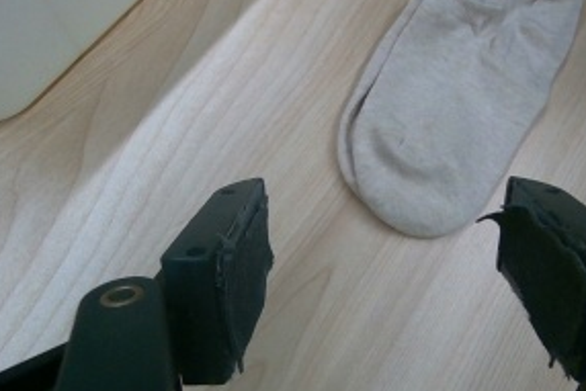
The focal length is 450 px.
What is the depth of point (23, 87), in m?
0.186
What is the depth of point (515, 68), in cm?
24.2
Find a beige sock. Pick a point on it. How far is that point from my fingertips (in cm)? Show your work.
Where the fingertips would meet: at (392, 246), depth ≈ 11.4 cm
Beige sock: at (449, 97), depth ≈ 23.1 cm
Forward = object depth − fingertip depth = 23.1 − 11.4 = 11.7 cm
Right of the fingertips ≈ 4.0 cm
Down from the fingertips ≈ -7.0 cm
Total distance = √(forward² + right² + down²) = √(11.7² + 4.0² + (-7.0)²) = 14.2 cm
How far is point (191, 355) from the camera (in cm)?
8.0
